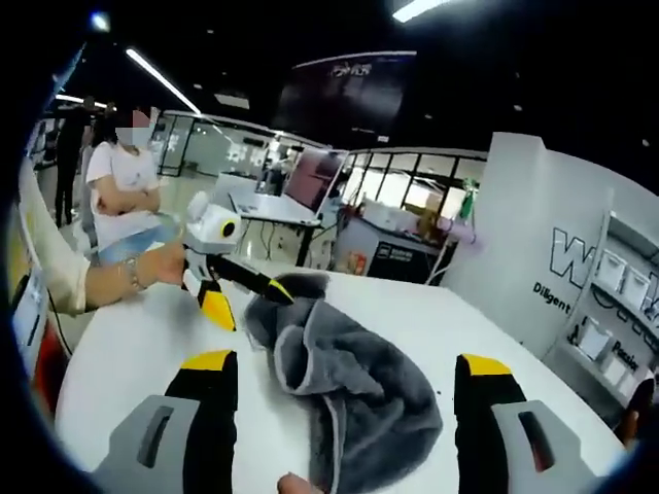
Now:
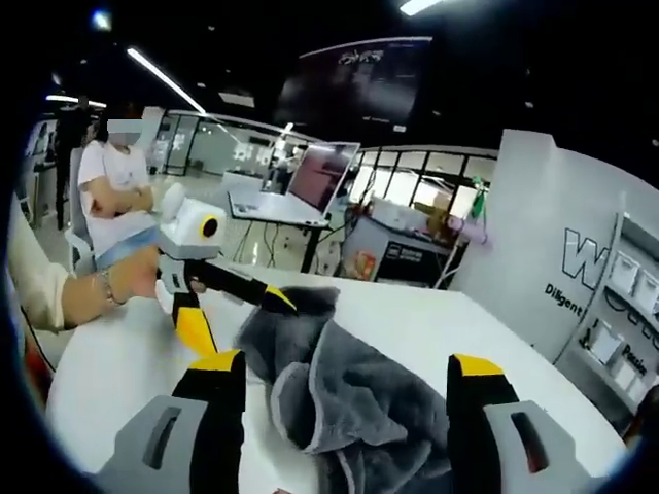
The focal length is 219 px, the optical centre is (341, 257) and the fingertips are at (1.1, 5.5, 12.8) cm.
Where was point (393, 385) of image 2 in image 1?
[372, 350]
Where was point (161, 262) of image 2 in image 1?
[188, 255]
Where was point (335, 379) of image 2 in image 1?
[324, 341]
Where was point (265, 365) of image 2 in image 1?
[267, 334]
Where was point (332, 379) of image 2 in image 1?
[322, 341]
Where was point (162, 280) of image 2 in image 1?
[190, 269]
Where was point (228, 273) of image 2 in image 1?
[239, 267]
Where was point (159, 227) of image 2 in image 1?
[176, 227]
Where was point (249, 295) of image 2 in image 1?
[255, 286]
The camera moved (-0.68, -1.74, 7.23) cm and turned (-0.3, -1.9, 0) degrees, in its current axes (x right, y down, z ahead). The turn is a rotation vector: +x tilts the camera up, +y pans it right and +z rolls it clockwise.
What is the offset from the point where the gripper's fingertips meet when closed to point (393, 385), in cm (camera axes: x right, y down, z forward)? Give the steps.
Match in image 1: (372, 350)
Lens distortion: too large to triangulate
Depth by eye ~ 21.0 cm
Right of the camera ~ 5.8 cm
Down from the camera ~ 14.3 cm
From the fingertips = (right, down, depth) - fingertips = (5.8, 14.3, 21.0) - (1.1, 5.5, 12.8) = (4.7, 8.8, 8.2) cm
Would closing now pinch that exact spot? no
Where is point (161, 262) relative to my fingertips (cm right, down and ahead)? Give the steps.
Match in image 1: (188, 255)
Lens distortion: too large to triangulate
Depth by eye ~ 16.7 cm
Right of the camera ~ -18.6 cm
Down from the camera ~ 0.5 cm
From the fingertips = (right, down, depth) - fingertips = (-18.6, 0.5, 16.7) - (1.1, 5.5, 12.8) = (-19.7, -5.0, 3.9) cm
Would closing now pinch that exact spot? no
